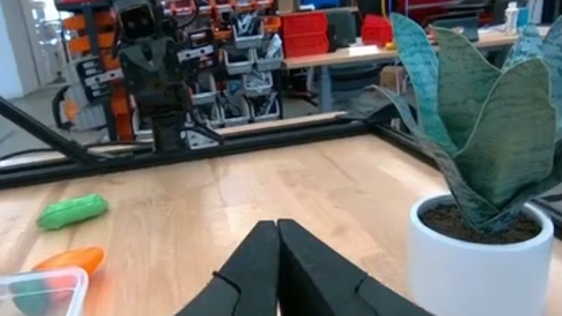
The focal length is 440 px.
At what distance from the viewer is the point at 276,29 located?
2262mm

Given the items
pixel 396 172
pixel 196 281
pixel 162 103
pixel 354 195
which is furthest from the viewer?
pixel 162 103

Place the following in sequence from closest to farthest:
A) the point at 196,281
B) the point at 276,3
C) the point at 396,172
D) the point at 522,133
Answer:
the point at 522,133
the point at 196,281
the point at 396,172
the point at 276,3

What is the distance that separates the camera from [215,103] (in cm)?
226.0

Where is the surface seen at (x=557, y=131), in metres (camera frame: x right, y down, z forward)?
(0.153, -0.015, 0.262)

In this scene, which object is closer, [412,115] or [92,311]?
[412,115]

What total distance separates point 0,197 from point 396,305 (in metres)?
0.683

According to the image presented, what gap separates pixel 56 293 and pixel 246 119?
1988 millimetres

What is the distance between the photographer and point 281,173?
63.5 cm

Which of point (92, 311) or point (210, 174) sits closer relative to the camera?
point (92, 311)

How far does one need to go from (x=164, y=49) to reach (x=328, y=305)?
1.699ft

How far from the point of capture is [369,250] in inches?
16.89

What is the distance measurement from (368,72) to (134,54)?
3.167 meters

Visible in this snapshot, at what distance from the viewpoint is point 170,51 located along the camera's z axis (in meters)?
0.542

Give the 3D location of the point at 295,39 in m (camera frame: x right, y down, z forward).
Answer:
(0.070, -0.643, 2.417)

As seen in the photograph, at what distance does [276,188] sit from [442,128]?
31.3 cm

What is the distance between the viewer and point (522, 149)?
0.261m

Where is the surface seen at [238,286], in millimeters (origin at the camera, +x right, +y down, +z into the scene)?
(-7, 20, 69)

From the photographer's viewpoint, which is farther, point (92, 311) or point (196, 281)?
point (196, 281)

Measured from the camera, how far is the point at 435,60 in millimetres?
340

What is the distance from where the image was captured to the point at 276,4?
2.320 meters

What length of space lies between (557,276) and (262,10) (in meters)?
2.058

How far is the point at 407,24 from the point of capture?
35.5 cm
